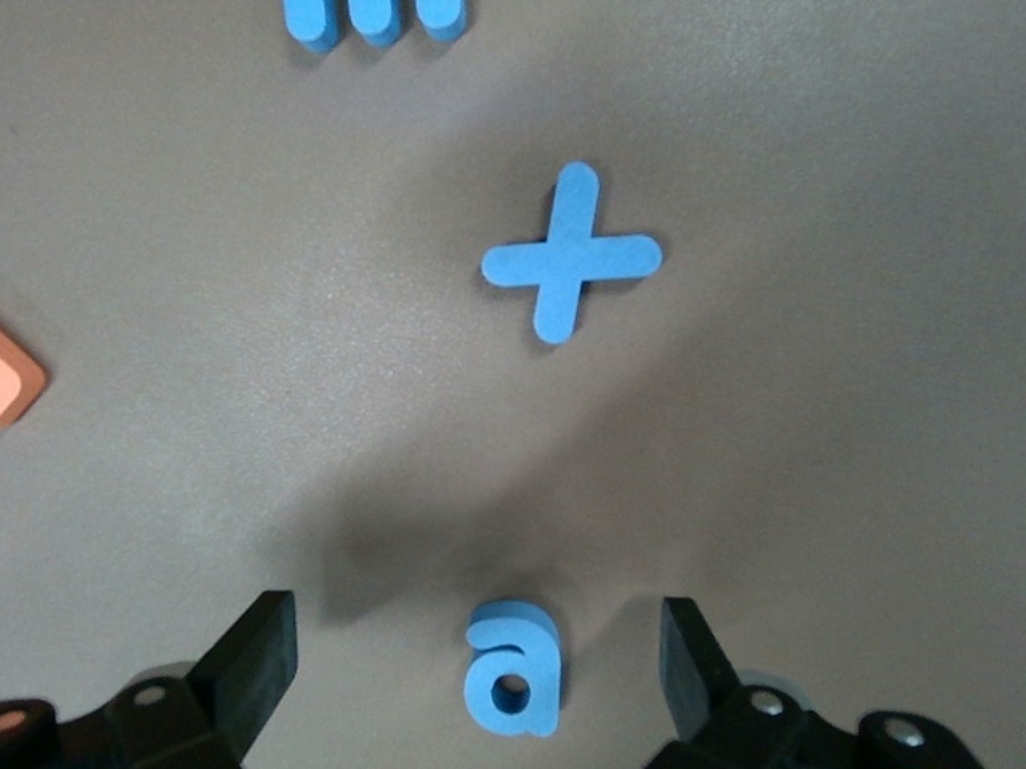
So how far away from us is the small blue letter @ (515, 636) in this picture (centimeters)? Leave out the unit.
15.2
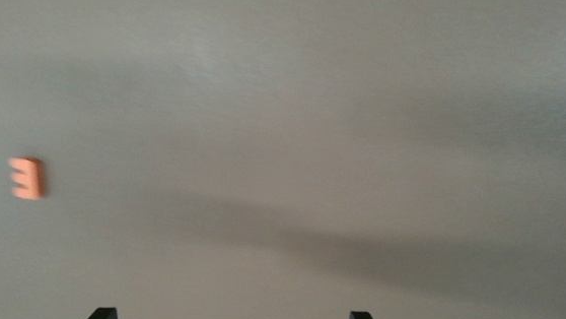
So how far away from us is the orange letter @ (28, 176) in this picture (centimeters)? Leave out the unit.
30.1
